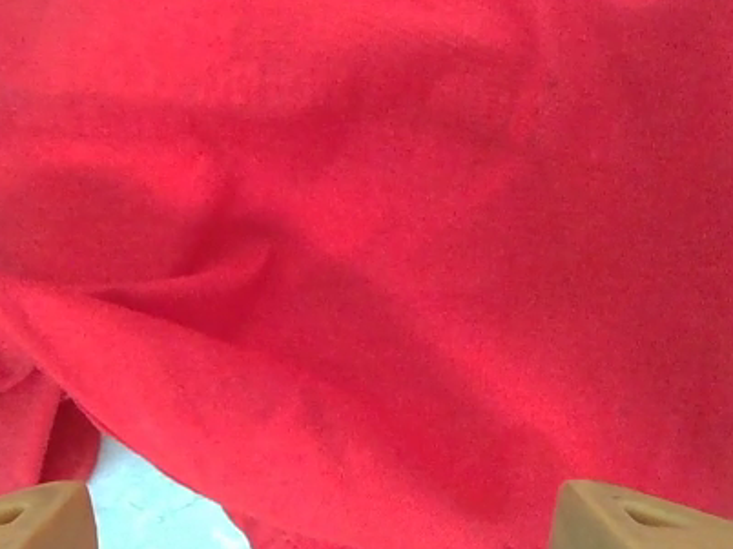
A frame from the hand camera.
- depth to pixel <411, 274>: 16.8 centimeters
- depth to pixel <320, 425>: 15.1 centimeters
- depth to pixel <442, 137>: 16.3 centimeters
